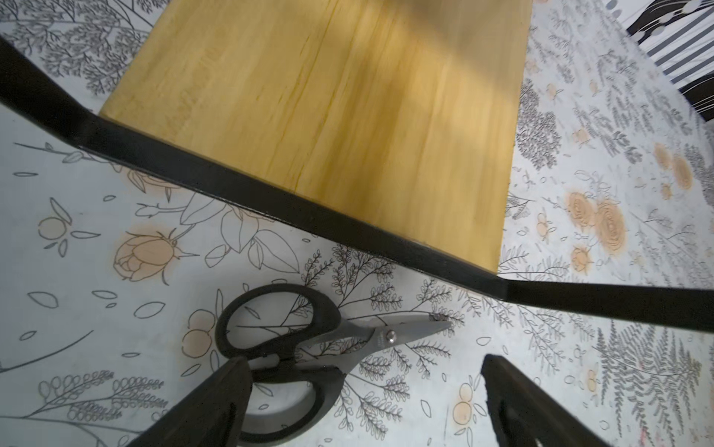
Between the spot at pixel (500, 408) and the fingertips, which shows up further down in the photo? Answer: The spot at pixel (500, 408) is further down in the photo.
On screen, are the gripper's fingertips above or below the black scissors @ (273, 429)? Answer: In the picture, the gripper's fingertips are above the black scissors @ (273, 429).
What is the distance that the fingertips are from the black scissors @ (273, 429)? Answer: The Euclidean distance from the gripper fingertips to the black scissors is 4.8 cm.
